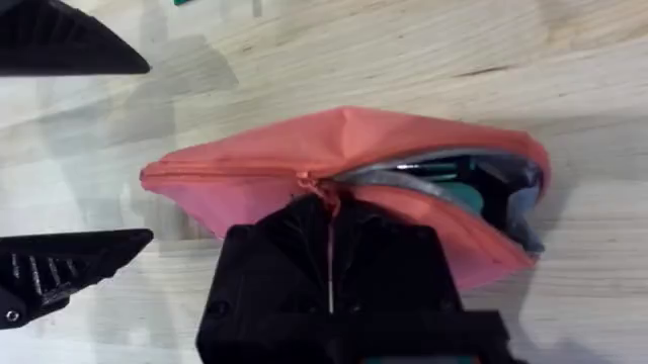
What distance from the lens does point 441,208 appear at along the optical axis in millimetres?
183

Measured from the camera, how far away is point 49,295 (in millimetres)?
181

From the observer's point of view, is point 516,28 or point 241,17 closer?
point 516,28

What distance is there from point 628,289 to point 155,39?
0.38 metres

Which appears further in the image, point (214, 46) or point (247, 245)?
point (214, 46)

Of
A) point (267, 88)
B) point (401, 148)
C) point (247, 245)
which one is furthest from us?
point (267, 88)

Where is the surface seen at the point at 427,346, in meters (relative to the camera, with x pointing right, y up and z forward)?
(0.025, -0.042, 0.093)

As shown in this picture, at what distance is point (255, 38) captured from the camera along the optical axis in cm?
28.8

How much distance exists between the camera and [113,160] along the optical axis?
0.34 meters

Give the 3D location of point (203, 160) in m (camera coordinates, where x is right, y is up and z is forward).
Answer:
(-0.072, 0.010, 0.211)

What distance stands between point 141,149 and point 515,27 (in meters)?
0.31

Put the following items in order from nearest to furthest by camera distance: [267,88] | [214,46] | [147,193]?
[267,88] < [214,46] < [147,193]

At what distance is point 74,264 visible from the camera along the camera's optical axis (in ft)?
0.62

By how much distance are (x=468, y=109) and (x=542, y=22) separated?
2.46 inches

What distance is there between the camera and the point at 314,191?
0.19 meters

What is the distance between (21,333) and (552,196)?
50.8cm

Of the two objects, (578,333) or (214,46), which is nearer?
(578,333)

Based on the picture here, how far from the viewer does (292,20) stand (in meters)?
0.28

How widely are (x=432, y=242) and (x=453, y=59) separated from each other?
143 millimetres

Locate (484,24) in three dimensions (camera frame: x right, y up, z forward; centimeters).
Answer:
(9.5, 9.3, 22.5)

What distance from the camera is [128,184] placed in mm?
336

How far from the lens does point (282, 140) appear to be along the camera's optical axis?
20.8cm

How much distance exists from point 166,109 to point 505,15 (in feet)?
0.88
